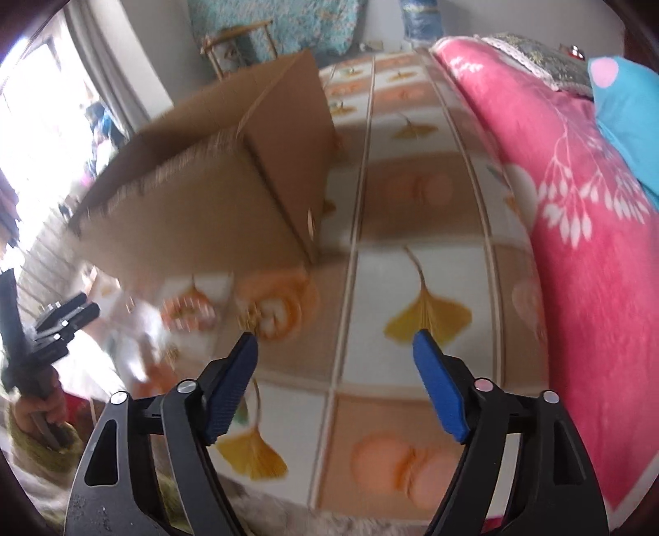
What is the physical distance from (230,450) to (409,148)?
28.7 cm

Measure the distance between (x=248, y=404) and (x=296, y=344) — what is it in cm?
5.2

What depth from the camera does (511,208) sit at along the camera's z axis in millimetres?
158

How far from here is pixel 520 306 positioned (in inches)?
4.82

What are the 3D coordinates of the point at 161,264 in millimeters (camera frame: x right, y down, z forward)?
(-156, -5, 185)

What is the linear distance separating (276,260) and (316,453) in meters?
0.127

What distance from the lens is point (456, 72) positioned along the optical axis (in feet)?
1.046

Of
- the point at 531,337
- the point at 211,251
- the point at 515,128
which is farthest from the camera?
the point at 515,128

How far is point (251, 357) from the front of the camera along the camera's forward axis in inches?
3.97

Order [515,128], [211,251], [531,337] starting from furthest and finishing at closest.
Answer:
1. [515,128]
2. [211,251]
3. [531,337]

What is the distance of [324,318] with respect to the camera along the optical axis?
0.157 m

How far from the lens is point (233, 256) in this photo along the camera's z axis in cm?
16.7

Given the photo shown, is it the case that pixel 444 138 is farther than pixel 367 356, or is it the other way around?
pixel 444 138

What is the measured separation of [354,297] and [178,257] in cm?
13.9

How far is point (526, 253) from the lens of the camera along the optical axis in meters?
0.141

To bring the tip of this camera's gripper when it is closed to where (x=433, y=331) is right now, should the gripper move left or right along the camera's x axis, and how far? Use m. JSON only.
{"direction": "right", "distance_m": 0.054}

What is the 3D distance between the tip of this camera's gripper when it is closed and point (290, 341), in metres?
0.040

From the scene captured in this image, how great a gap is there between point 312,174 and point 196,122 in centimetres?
23.4

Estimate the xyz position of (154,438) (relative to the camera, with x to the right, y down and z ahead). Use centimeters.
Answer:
(-14.4, 13.3, 12.5)

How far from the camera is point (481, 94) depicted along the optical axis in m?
0.256

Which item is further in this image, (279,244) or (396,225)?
(396,225)

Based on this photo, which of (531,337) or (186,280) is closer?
(531,337)

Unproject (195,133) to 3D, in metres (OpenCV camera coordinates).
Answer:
(-0.204, -0.196, 0.281)

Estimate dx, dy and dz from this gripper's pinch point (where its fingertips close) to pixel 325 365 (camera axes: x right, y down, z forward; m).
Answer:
(-0.008, 0.020, 0.012)

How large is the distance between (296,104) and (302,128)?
0.065ft

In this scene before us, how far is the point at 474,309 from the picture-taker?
13.1 centimetres

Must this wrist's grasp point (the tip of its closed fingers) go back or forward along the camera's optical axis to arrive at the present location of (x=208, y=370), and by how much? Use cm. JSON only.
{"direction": "back", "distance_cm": 5.0}
